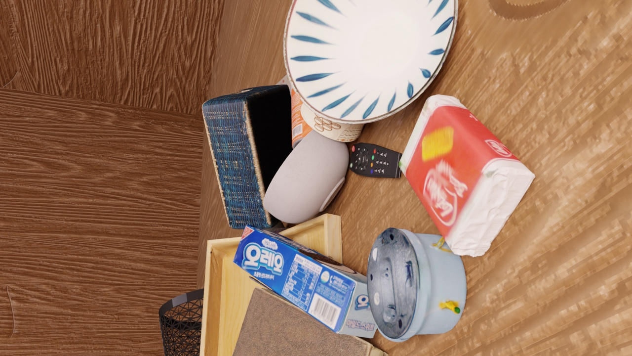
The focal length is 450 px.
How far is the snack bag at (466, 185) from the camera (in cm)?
35.0
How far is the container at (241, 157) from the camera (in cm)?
66.9
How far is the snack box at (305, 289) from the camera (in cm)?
53.2
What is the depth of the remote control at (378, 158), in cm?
51.7
